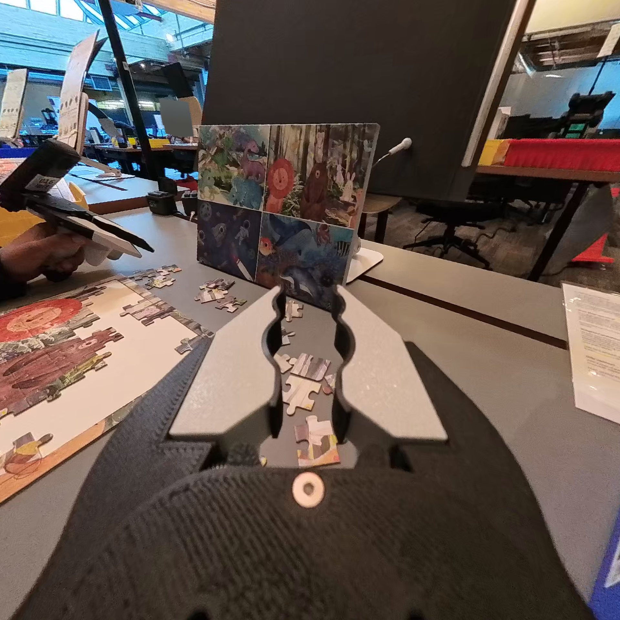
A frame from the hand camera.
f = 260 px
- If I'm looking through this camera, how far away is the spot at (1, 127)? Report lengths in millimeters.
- About 1741 mm.
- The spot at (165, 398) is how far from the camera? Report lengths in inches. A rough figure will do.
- About 3 in.
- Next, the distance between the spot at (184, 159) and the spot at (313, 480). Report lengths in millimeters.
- About 3407 mm.
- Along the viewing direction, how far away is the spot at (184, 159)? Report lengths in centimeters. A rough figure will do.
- About 274 cm.
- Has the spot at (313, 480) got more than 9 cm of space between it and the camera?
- No.
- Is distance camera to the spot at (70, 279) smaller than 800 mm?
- Yes.
